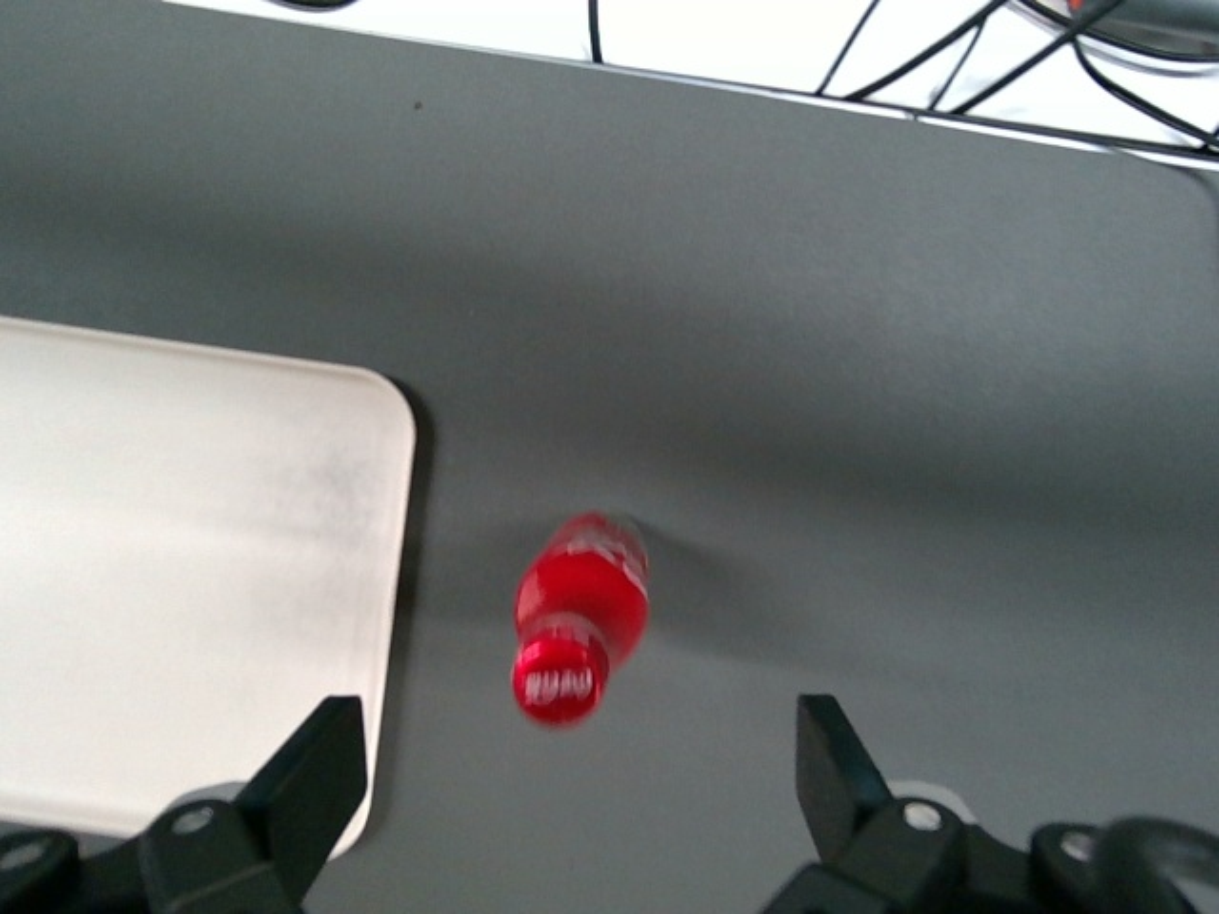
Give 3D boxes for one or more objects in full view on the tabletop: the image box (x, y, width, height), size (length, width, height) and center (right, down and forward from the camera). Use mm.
- red bottle: [512, 512, 136, 213]; [44, 43, 184]; [-8, 49, 301] mm

